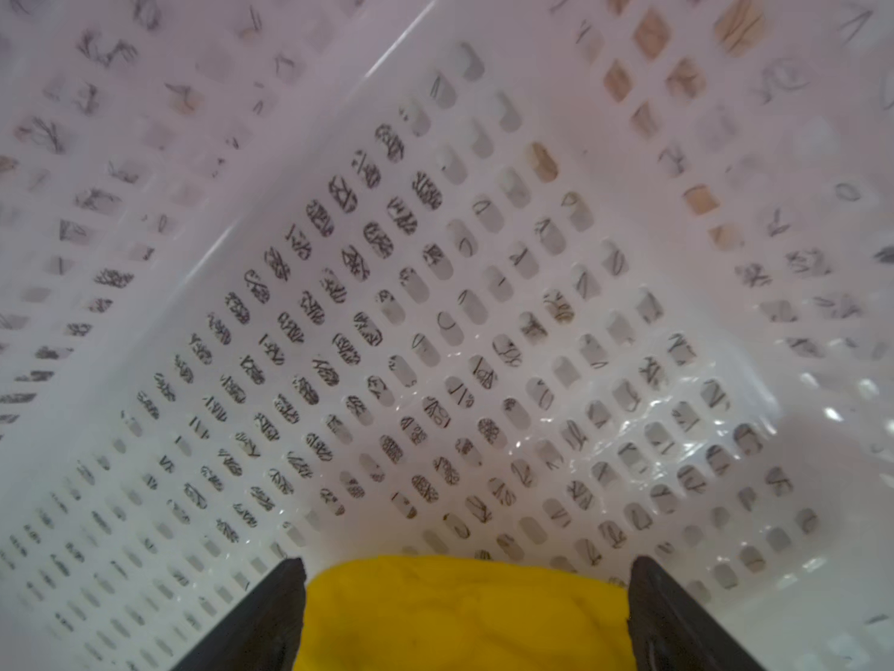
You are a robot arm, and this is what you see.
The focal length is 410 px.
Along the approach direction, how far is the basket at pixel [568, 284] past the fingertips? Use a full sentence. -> Counting only the direction the gripper points, the basket is ahead of the jaw tips by 52 mm.
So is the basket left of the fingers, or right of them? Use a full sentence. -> To reach the basket, the hand has to go right.
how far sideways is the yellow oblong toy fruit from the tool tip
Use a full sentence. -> The lateral shift required before the jaws line up with the yellow oblong toy fruit is 8 mm to the left.
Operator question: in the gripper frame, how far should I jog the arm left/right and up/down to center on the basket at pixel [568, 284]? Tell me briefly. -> You'd move 31 mm to the right and 51 mm up.
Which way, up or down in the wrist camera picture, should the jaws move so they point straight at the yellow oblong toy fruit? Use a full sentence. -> For the jaws to point directly at the yellow oblong toy fruit, the camera frame direction is down.
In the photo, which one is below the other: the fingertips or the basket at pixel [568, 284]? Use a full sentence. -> The fingertips appear below the basket at pixel [568, 284] in the photo.
